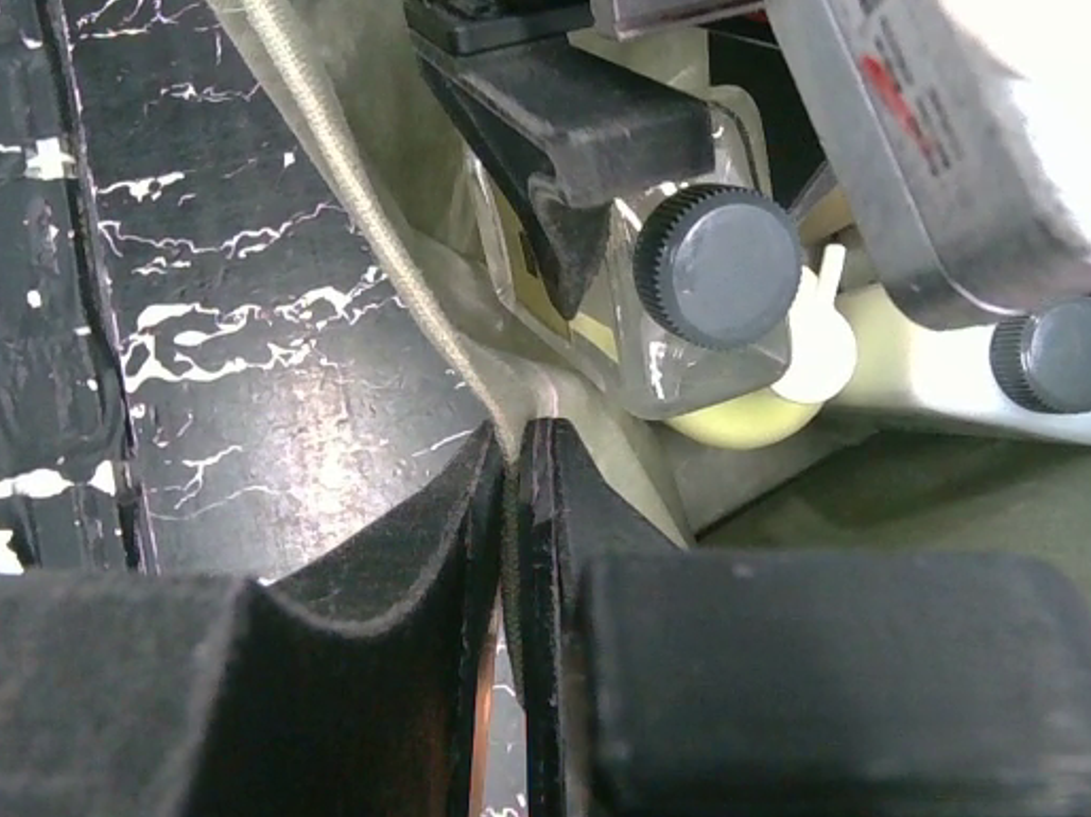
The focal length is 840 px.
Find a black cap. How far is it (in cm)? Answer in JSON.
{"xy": [716, 251], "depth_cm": 17.1}
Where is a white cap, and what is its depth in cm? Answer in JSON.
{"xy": [820, 372], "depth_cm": 24.2}
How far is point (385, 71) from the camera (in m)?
0.186
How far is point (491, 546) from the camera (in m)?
0.116
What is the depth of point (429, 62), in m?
0.170
